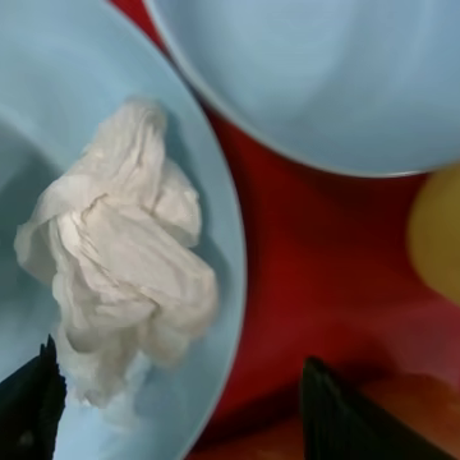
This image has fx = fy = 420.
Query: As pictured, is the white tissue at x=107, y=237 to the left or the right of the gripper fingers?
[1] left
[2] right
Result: 1
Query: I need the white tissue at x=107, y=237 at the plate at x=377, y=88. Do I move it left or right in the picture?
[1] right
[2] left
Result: 1
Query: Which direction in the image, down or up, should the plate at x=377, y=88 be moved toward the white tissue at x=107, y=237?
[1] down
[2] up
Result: 1
